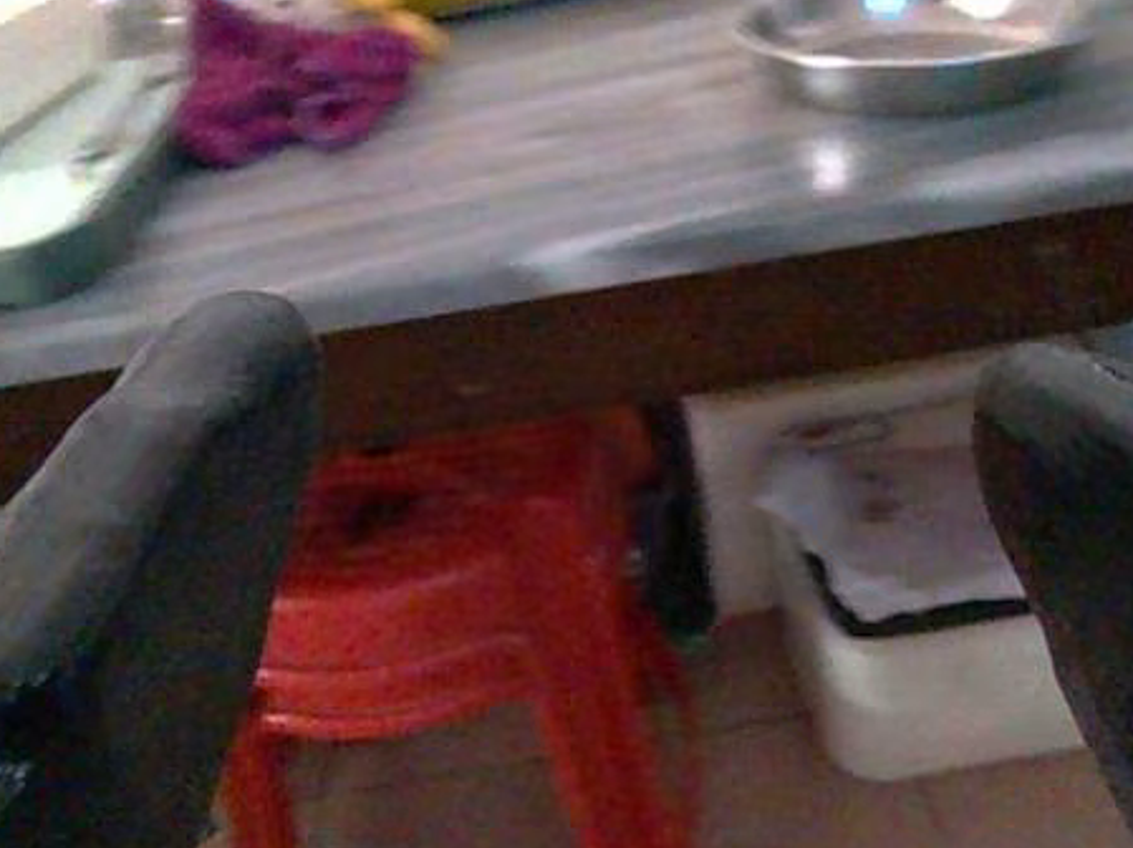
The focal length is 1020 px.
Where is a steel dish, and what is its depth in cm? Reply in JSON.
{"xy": [919, 26], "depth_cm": 46.1}
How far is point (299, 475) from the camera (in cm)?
9.7
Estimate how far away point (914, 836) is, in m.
0.85
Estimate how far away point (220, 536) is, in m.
0.07
